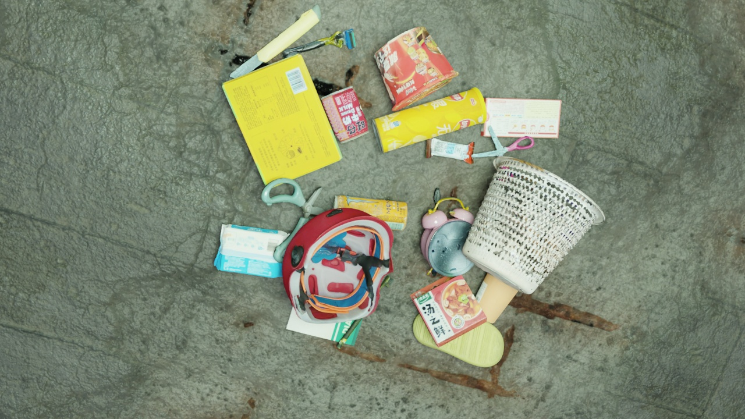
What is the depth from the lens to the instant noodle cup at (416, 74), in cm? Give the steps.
Opposite edges: (392, 110), (456, 72)
Physical span across the line of sight ≈ 13.9 cm
Span in the image = √((456 - 392)² + (110 - 72)²) = 74 px
Focal length ≈ 530 px
Distance = focal length · physical span / span in the image = 530 · 13.9 / 74 = 99.6 cm
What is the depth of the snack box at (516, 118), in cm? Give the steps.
Opposite edges: (487, 116), (560, 118)
Physical span across the line of sight ≈ 14.8 cm
Span in the image = √((560 - 487)² + (118 - 116)²) = 73 px
Distance = focal length · physical span / span in the image = 530 · 14.8 / 73 = 107.5 cm
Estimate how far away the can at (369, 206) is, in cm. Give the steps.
Opposite edges: (333, 207), (407, 215)
Physical span across the line of sight ≈ 14.8 cm
Span in the image = √((407 - 333)² + (215 - 207)²) = 74 px
Distance = focal length · physical span / span in the image = 530 · 14.8 / 74 = 106.0 cm
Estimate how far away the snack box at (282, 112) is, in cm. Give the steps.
Opposite edges: (261, 68), (304, 175)
Physical span across the line of sight ≈ 21.8 cm
Span in the image = √((304 - 261)² + (175 - 68)²) = 115 px
Distance = focal length · physical span / span in the image = 530 · 21.8 / 115 = 100.5 cm
